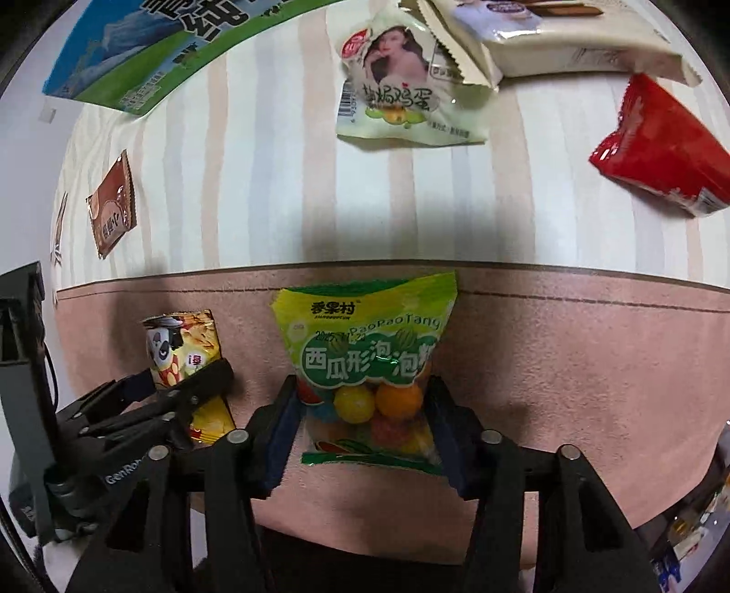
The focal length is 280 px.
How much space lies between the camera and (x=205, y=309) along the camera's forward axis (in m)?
0.139

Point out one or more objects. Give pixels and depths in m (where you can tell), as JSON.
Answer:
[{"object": "cream egg-snack bag", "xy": [402, 91]}, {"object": "beige packet", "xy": [570, 41]}, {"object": "panda bag", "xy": [182, 351], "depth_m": 0.136}, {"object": "pink mat", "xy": [570, 365]}, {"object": "blue-green milk carton", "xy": [182, 41]}, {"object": "red packet", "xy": [661, 151]}]

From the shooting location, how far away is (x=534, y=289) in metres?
0.095

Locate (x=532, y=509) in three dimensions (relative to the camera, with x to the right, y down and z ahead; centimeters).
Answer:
(9.1, 10.8, 10.2)

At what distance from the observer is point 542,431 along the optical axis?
0.103m

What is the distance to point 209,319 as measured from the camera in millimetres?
137

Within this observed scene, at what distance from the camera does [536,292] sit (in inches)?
3.75

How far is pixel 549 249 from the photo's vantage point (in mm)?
88

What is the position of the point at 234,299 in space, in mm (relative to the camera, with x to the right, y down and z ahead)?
(-66, -5, 134)

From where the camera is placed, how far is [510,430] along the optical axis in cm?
10.7

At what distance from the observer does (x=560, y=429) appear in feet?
0.329
